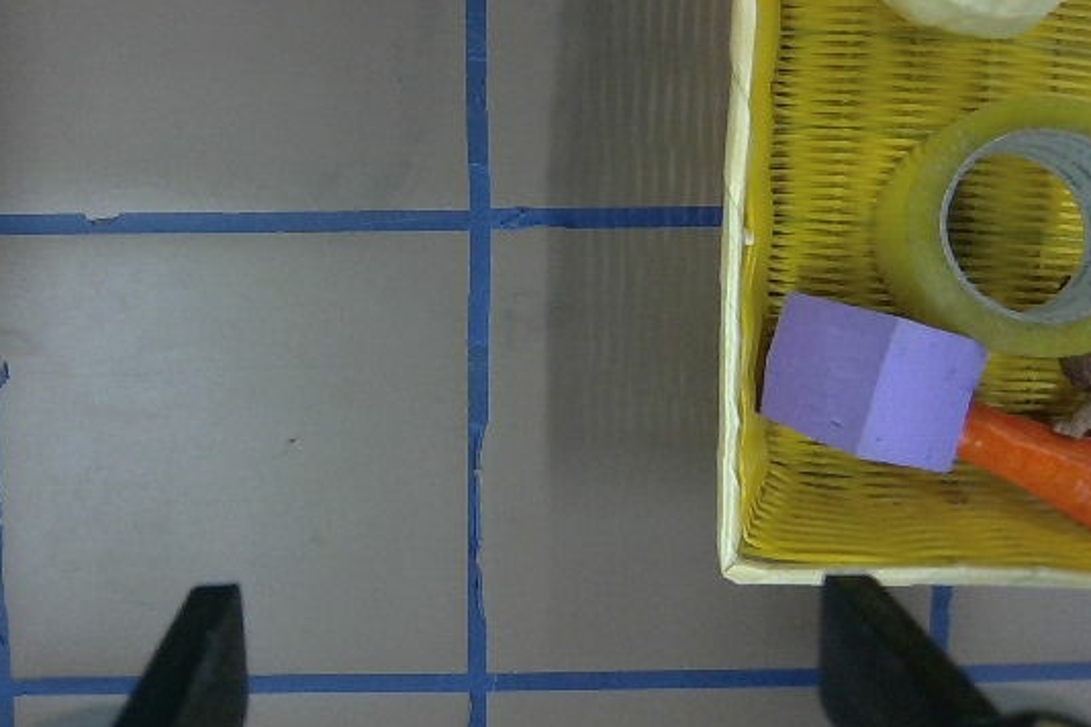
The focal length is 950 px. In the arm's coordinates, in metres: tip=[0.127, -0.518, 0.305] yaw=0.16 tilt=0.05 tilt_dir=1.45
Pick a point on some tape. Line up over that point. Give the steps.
Tape: pixel (1057, 133)
Going straight down, the gripper lands at: (477, 346)
Offset right in the picture ≈ 0.245 m
Offset up in the picture ≈ 0.093 m
Picture right, in the arm's axes = (cos(yaw), sin(yaw)) = (cos(0.16), sin(0.16)) = (0.987, 0.159)
Picture up, in the arm's axes = (-sin(yaw), cos(yaw)) = (-0.159, 0.987)
Move = offset right * picture right + offset up * picture up = 0.245 * (0.987, 0.159) + 0.093 * (-0.159, 0.987) = (0.227, 0.131) m
Target = tip + move = (0.127, -0.518) + (0.227, 0.131) = (0.354, -0.387) m
Distance to move = sqrt(0.227^2 + 0.131^2) = 0.262 m
Lined up before moving (within 0.02 m)? 0.262 >= 0.02, so no
